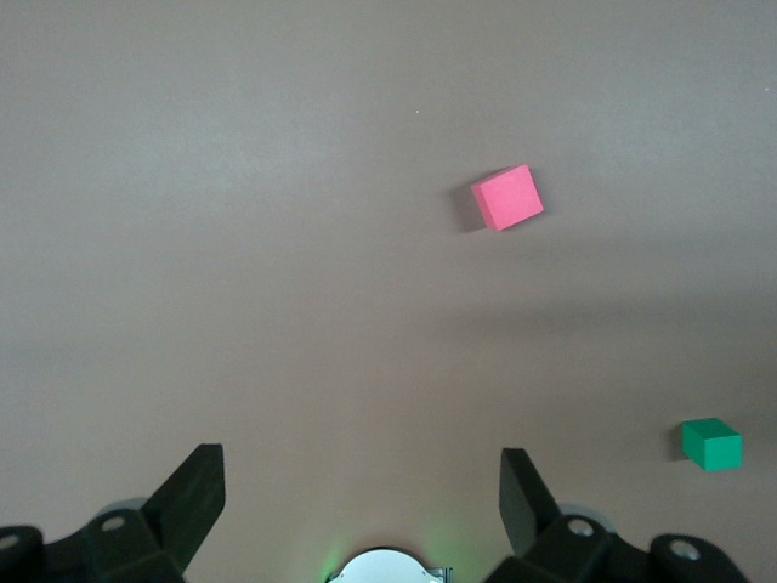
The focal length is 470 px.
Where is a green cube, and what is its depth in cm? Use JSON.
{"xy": [710, 442], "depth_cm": 63.4}
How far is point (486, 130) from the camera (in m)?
0.588
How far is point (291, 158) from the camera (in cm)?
59.7
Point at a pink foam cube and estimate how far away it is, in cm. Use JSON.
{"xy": [508, 199], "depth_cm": 54.9}
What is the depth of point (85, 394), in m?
0.672
